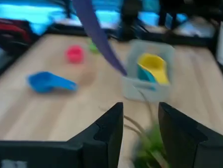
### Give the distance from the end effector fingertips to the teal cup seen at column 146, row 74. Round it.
35 centimetres

